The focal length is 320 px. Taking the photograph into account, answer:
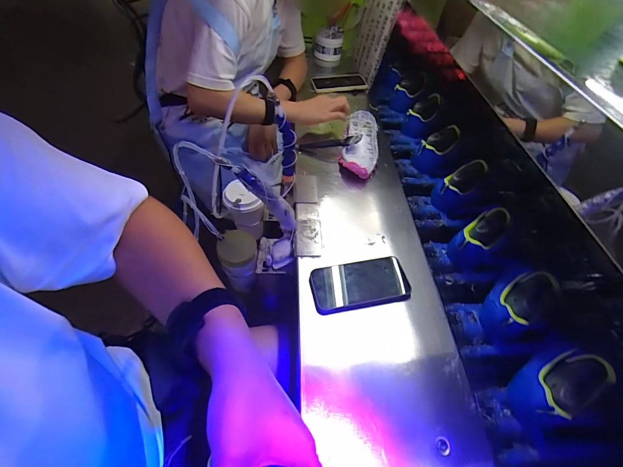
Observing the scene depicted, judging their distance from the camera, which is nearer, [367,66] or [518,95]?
[518,95]

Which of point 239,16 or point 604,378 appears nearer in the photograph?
point 604,378

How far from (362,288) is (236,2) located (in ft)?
1.967

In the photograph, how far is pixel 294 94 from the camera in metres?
0.954

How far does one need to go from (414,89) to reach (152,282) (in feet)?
3.100

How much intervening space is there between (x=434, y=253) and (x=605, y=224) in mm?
450

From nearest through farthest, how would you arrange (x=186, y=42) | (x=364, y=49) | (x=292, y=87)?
(x=186, y=42) < (x=292, y=87) < (x=364, y=49)

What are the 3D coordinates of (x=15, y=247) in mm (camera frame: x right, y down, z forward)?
(-215, 10, 244)

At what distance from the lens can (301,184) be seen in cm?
72.1

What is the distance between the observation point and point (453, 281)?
2.018ft

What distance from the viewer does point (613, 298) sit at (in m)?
0.595

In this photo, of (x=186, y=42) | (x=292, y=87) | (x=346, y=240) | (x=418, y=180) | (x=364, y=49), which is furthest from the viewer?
(x=364, y=49)

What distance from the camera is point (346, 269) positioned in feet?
1.835

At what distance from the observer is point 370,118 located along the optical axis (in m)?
0.879

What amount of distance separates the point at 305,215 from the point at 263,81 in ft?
0.846

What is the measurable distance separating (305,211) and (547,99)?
793mm

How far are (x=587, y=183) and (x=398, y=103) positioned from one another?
0.645 metres

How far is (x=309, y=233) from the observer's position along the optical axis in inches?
24.32

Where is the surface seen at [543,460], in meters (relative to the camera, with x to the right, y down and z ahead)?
(0.320, 0.313, 0.436)

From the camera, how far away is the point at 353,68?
113.3 centimetres

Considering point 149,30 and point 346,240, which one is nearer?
point 346,240

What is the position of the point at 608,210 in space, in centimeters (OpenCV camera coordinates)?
(69.2, -5.3, 71.6)

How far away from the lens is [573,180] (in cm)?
98.6
